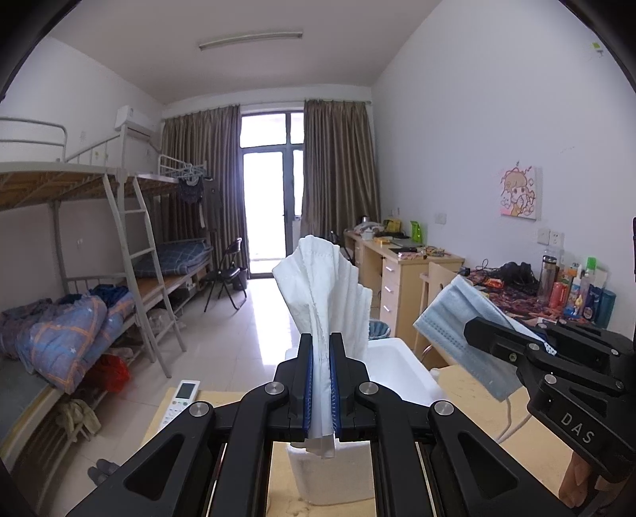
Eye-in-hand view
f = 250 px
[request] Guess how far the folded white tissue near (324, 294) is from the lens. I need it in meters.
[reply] ~0.13 m
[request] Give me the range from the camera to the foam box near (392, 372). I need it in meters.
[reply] ~0.33 m
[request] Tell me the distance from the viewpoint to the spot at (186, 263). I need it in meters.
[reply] ~2.58 m
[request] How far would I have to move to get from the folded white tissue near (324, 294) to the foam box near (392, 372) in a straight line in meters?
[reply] ~0.26 m
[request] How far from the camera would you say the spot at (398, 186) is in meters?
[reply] ~2.72 m
